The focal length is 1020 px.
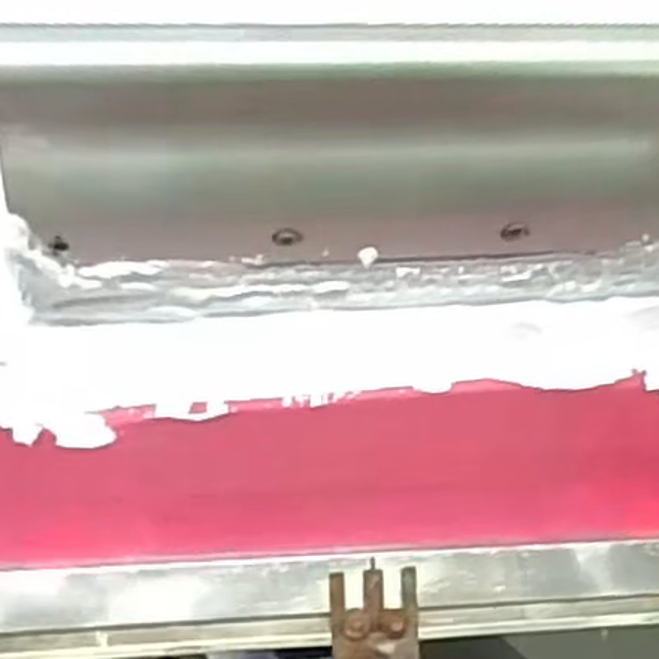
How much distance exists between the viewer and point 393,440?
18.83 inches

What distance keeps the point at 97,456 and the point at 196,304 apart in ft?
0.265

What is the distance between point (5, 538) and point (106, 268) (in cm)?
12.9

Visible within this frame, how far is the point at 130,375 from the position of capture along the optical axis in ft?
1.522

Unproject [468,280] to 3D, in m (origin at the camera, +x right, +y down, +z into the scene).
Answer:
(0.064, -0.023, 0.469)

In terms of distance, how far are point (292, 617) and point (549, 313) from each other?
18.8cm

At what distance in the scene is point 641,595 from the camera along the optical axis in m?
0.457

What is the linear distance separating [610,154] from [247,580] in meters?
0.235

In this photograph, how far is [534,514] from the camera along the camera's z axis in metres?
0.482

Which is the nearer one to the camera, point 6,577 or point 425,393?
point 6,577

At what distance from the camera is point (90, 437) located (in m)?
0.460

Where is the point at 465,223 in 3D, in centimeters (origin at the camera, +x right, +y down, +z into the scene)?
(5.8, -4.5, 43.7)

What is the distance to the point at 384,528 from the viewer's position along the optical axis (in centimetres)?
47.6

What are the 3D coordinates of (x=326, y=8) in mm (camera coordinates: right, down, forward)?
(-1, -165, 535)

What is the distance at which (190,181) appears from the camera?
0.414m

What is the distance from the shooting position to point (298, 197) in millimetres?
425

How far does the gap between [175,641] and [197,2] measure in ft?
1.006

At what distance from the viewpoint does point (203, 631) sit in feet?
1.428

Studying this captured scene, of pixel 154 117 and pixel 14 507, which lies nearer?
pixel 154 117

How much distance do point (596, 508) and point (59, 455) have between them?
25.2 cm
